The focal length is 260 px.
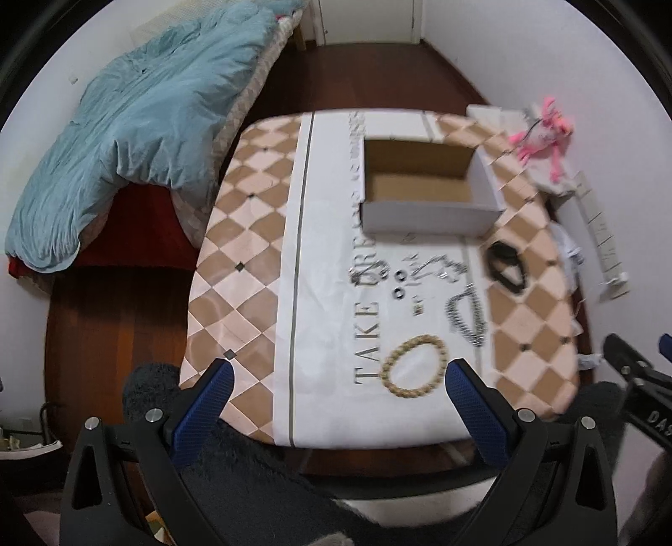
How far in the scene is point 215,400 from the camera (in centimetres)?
8.8

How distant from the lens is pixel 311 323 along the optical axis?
30.5cm

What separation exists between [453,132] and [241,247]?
44.2 centimetres

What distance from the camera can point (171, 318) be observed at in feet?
2.61

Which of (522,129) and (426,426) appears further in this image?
(522,129)

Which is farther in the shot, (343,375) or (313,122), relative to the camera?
(313,122)

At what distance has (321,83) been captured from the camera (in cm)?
122.5

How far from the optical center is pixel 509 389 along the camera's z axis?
0.25 meters

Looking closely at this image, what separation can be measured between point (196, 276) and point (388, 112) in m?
0.47

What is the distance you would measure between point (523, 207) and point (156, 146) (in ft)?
2.09

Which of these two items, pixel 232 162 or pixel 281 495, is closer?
pixel 281 495

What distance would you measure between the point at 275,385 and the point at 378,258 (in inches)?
7.99

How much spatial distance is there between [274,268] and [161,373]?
0.21 m

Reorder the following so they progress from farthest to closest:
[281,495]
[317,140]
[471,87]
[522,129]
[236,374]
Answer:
[471,87]
[522,129]
[317,140]
[236,374]
[281,495]

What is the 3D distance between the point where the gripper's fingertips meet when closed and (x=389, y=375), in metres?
0.17

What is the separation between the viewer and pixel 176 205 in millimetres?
435

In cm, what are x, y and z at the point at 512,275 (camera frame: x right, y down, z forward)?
(24.5, -1.5, 30.1)

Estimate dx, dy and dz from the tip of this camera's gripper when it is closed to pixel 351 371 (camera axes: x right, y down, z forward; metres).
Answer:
(0.016, 0.063, 0.152)

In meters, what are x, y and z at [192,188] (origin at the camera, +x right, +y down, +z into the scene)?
(-0.263, -0.176, 0.390)

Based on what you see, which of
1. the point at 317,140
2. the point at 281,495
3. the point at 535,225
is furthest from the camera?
the point at 317,140

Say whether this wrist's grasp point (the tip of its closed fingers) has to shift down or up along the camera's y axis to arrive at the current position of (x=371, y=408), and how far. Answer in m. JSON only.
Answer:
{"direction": "down", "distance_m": 0.103}

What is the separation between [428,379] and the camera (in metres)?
0.27

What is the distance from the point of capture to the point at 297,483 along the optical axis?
0.748ft

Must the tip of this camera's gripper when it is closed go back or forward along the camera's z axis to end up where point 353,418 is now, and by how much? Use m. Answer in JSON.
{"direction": "forward", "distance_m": 0.134}

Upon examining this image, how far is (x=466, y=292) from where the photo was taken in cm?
30.1

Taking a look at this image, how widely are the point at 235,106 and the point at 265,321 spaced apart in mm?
566

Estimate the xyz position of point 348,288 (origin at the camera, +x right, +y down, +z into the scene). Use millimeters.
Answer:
(13, 3, 316)
